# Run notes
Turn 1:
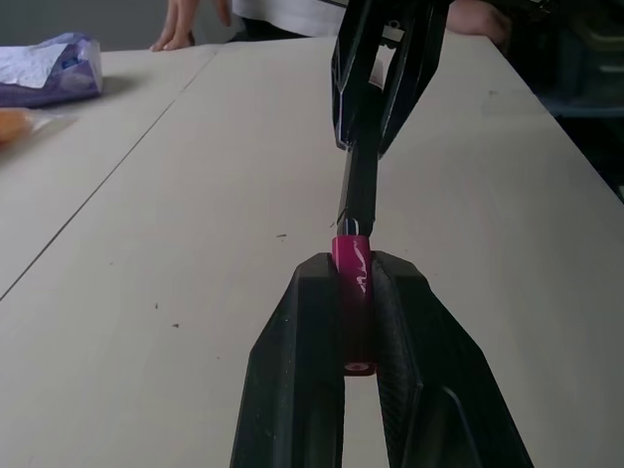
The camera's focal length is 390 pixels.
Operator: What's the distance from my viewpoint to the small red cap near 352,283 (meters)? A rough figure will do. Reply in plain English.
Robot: I'd estimate 0.09 metres.
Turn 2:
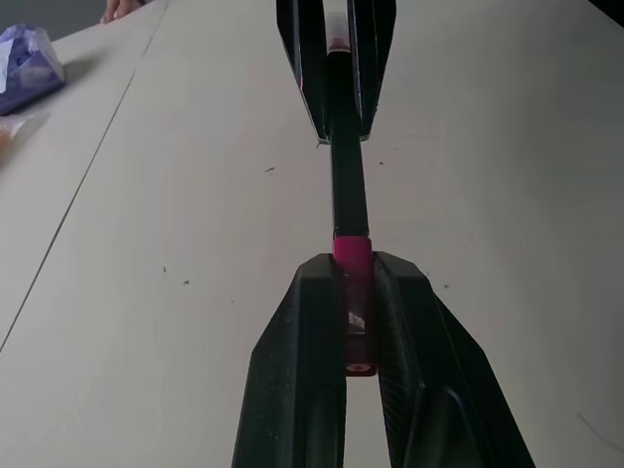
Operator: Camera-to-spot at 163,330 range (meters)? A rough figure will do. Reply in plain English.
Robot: Depth: 0.18 metres.
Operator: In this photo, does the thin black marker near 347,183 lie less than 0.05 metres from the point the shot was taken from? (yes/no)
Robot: No
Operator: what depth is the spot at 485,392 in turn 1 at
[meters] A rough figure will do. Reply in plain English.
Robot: Maybe 0.06 metres.
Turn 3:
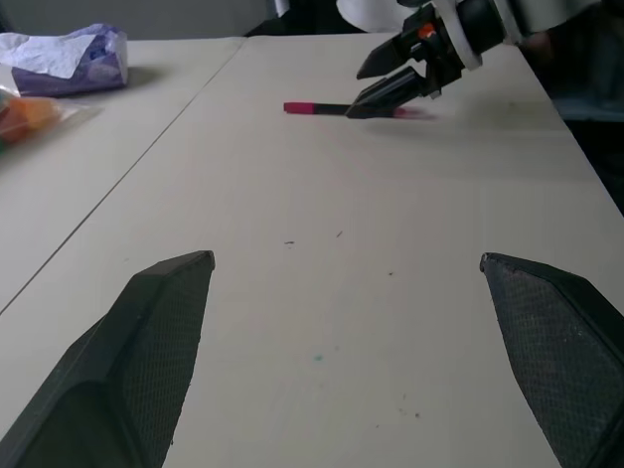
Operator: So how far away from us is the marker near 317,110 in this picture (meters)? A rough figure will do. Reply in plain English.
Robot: About 0.38 metres.
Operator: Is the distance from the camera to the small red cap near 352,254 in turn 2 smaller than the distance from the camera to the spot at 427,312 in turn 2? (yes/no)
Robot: No
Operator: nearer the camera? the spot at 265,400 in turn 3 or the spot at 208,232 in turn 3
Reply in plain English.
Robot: Closer: the spot at 265,400 in turn 3
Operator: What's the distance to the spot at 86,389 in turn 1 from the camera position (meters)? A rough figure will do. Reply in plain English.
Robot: Approximately 0.17 metres.
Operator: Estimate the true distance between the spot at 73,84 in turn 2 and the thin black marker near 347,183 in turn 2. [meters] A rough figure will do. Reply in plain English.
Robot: About 0.46 metres apart.
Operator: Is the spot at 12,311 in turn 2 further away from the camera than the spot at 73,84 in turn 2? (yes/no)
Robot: No
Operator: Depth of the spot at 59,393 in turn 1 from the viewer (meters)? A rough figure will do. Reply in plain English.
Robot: It's roughly 0.17 metres from the lens.
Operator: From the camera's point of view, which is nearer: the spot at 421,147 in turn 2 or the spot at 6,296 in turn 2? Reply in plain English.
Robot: The spot at 421,147 in turn 2, I think.
